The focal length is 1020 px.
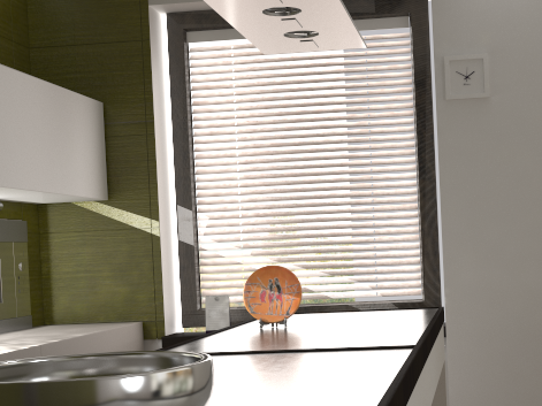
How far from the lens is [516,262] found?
4167 mm

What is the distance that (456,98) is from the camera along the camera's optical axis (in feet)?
13.8

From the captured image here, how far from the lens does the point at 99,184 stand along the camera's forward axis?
4.54 meters

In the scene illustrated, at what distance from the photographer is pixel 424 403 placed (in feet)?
7.62

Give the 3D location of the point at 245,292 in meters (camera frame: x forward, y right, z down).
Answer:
(3.16, -0.08, 0.28)

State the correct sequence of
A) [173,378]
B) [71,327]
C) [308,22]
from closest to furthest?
[173,378] < [308,22] < [71,327]

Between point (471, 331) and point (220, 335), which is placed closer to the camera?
point (220, 335)

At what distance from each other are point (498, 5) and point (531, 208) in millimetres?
854

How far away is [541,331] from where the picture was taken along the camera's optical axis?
413 centimetres

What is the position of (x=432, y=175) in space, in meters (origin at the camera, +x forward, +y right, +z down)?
(4.52, 0.72, -0.12)

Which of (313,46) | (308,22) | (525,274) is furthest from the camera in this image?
(525,274)

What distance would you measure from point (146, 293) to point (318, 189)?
0.90 m

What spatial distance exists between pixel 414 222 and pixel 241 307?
2.90ft

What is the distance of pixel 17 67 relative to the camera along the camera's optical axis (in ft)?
15.1

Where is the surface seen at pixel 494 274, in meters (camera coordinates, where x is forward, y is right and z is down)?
(4.18, 0.93, 0.30)

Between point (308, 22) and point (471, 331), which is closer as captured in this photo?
point (308, 22)

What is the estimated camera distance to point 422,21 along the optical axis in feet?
14.9

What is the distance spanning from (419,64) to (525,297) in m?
1.15

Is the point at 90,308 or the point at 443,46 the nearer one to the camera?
the point at 443,46

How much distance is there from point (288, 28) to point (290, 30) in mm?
42

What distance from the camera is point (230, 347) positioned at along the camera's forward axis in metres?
2.52

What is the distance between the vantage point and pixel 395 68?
460cm

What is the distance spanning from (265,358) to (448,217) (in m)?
2.16
